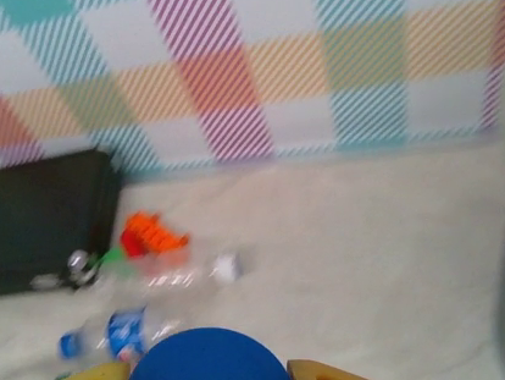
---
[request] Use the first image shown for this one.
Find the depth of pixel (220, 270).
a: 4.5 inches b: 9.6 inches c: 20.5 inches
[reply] c
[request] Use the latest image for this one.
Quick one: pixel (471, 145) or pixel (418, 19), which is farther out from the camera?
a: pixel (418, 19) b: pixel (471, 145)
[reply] b
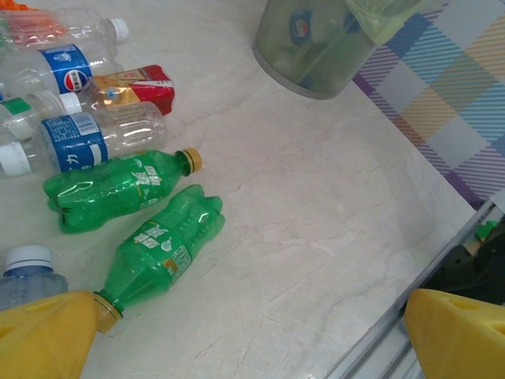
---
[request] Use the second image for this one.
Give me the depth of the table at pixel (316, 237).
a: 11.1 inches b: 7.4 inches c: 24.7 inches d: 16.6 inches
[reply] d
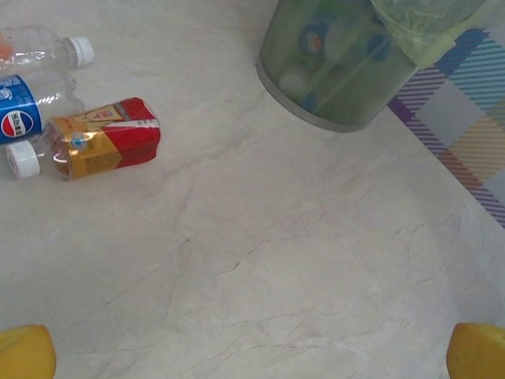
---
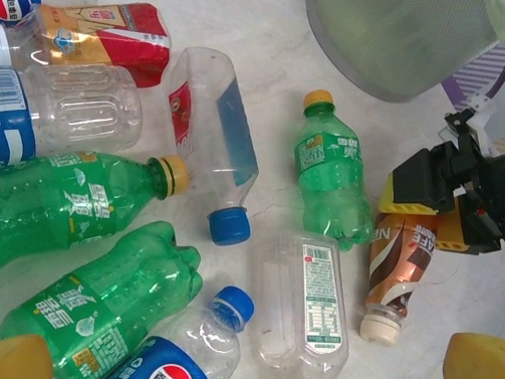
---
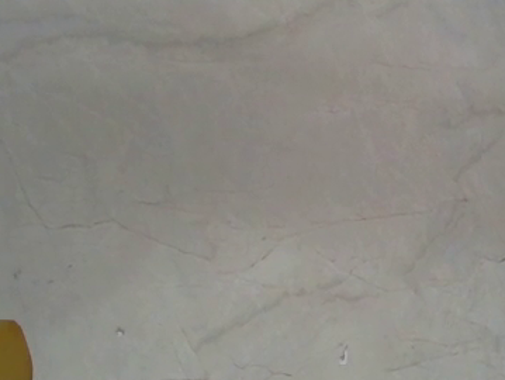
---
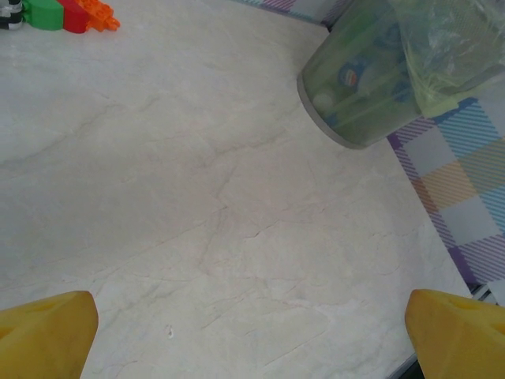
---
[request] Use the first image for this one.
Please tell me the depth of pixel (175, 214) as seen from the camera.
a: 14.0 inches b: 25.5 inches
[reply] b
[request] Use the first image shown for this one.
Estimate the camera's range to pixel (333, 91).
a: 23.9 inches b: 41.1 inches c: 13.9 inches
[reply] a
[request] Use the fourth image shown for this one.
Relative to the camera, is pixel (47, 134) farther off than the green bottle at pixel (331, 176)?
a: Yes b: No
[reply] b
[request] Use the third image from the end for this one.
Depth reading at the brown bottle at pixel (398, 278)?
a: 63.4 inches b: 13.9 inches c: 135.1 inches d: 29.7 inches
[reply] b
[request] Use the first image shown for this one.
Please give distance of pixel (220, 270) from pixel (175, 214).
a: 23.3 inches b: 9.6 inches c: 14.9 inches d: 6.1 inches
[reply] d
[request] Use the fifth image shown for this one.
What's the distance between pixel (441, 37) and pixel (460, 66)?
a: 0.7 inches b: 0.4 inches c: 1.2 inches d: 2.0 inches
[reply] c
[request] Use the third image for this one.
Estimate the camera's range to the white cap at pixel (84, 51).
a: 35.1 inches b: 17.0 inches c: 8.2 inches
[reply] b
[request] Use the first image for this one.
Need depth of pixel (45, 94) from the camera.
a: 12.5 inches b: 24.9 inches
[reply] b
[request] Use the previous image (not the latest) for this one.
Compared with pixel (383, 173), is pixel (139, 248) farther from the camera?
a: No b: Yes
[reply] a
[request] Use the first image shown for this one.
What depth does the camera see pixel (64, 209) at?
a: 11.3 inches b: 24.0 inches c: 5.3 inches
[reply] b
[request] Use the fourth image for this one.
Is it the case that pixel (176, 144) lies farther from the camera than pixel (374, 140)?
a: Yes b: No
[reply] b
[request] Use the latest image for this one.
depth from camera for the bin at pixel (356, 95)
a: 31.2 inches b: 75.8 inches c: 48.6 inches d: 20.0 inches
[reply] d
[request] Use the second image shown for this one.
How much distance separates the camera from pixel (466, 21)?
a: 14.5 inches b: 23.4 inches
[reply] b
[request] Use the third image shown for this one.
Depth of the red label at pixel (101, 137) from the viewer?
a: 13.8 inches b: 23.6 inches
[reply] a
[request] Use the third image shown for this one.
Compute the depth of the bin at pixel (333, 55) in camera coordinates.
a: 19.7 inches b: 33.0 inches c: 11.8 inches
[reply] a
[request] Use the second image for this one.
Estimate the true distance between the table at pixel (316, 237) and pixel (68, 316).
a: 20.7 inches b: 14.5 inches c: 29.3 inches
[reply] b
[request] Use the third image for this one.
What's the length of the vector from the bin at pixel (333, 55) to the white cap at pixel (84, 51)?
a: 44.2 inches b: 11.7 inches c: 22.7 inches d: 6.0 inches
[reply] b
